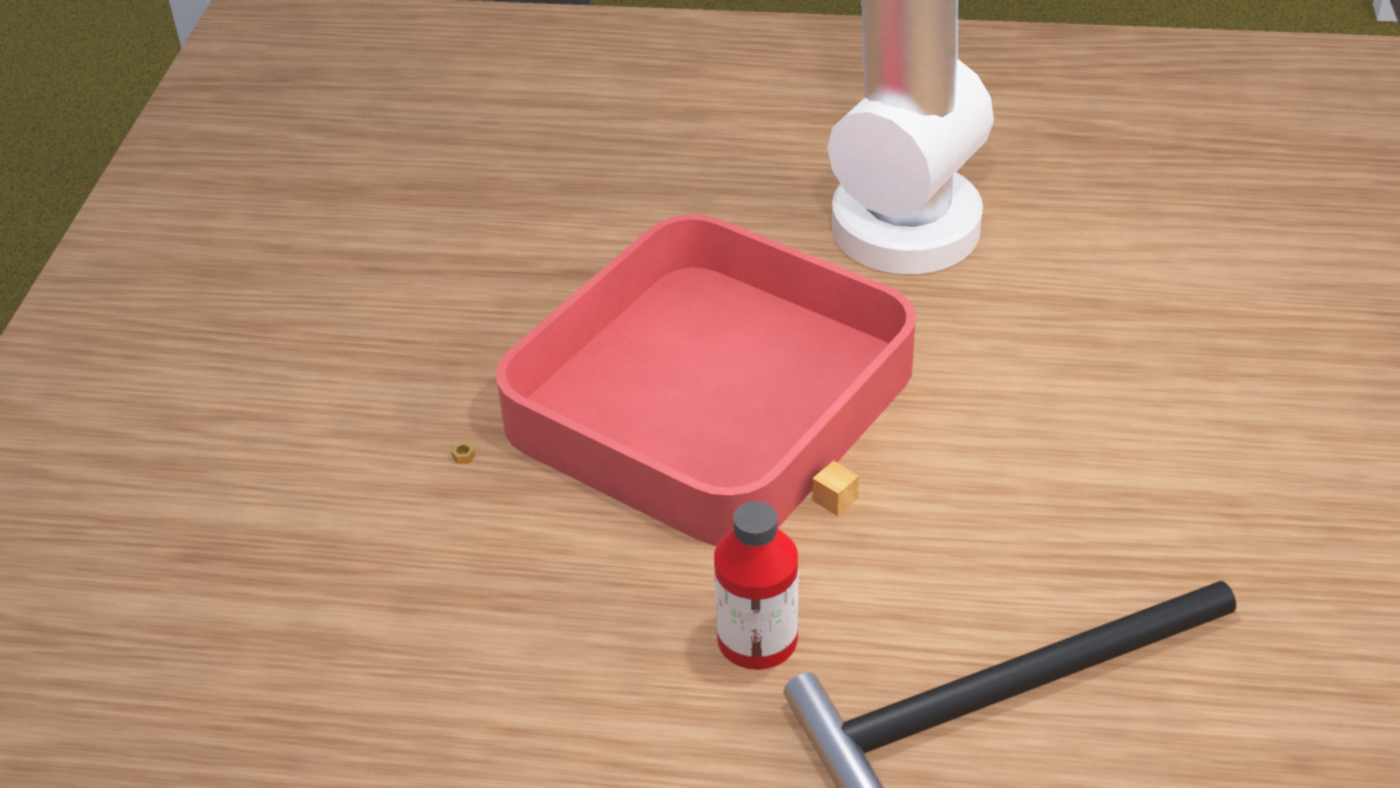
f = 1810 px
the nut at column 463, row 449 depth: 4.8ft
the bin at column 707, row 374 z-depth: 5.0ft
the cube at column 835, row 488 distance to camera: 4.6ft
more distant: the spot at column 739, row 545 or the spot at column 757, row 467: The spot at column 757, row 467
